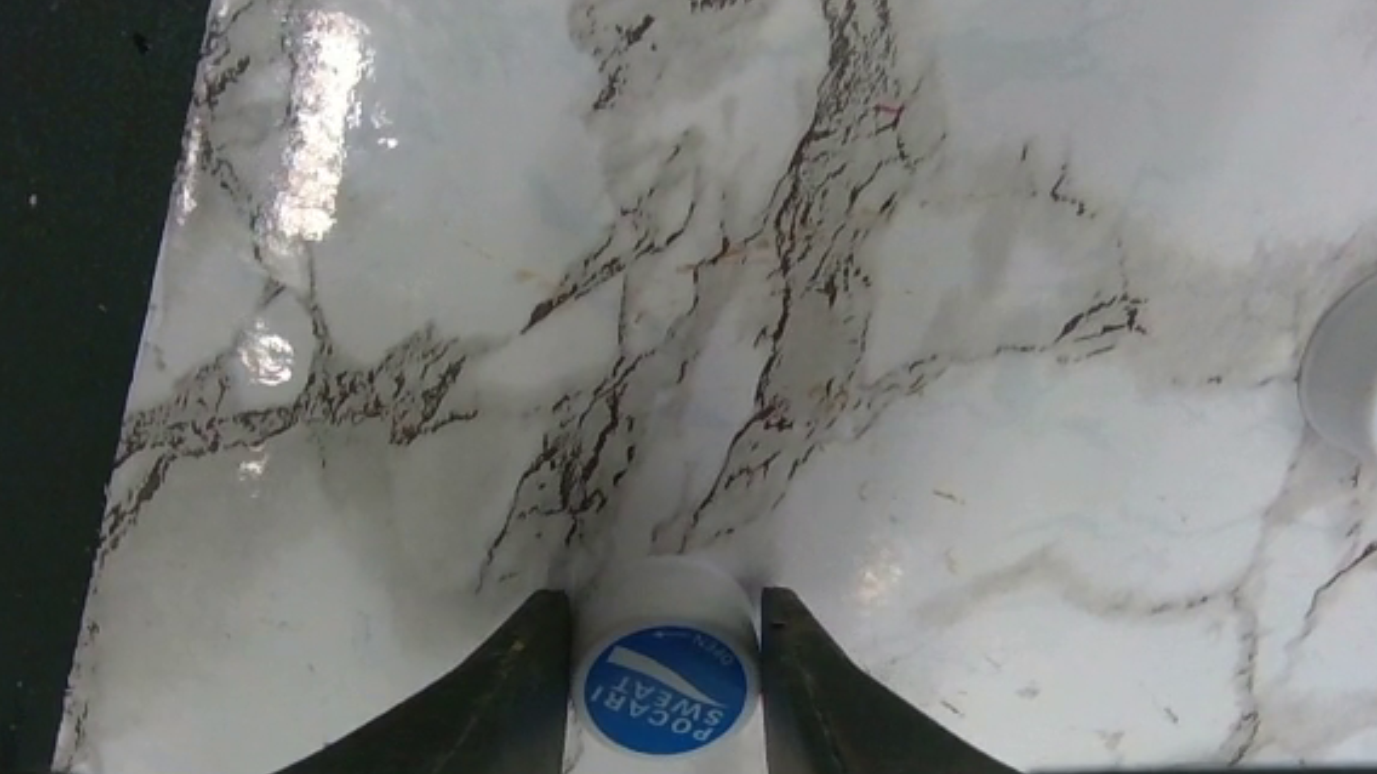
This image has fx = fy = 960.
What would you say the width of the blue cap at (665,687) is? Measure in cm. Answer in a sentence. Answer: The width across the blue cap at (665,687) works out to 2.6 cm.
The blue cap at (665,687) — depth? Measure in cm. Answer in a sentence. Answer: The blue cap at (665,687) sits 14.0 cm from the camera.
